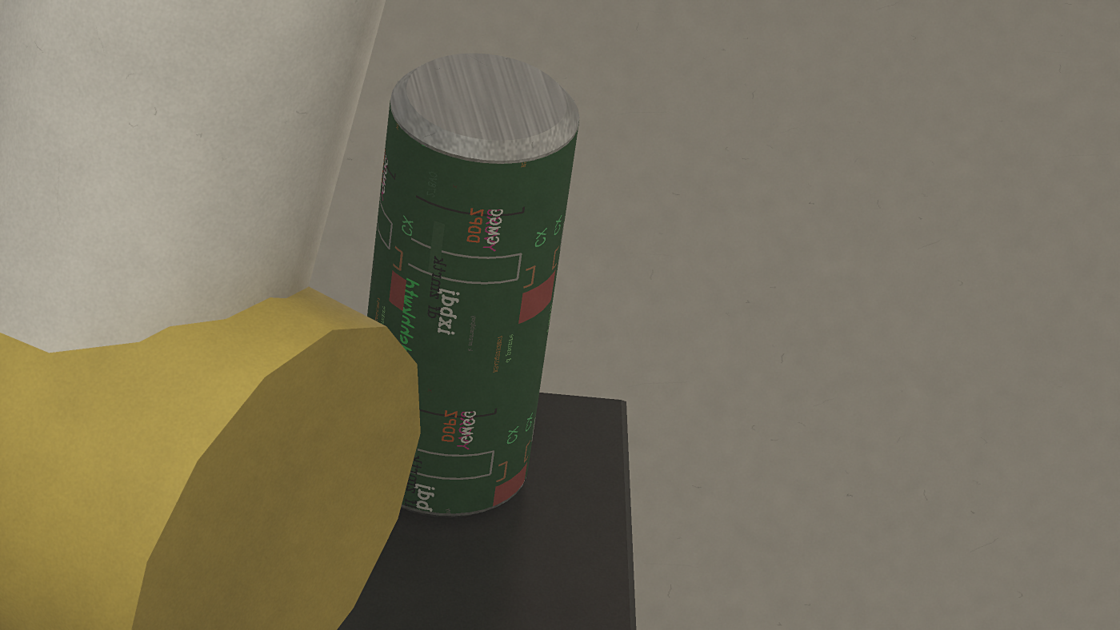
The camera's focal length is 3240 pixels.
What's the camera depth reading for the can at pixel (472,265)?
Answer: About 0.90 m
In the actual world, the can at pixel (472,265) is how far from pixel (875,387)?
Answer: About 1.49 m
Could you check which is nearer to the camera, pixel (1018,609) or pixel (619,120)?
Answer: Pixel (1018,609)
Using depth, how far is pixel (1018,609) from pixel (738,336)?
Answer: About 0.33 m
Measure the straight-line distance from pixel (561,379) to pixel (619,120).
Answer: About 0.36 m
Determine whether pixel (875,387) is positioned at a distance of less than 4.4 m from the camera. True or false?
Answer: True
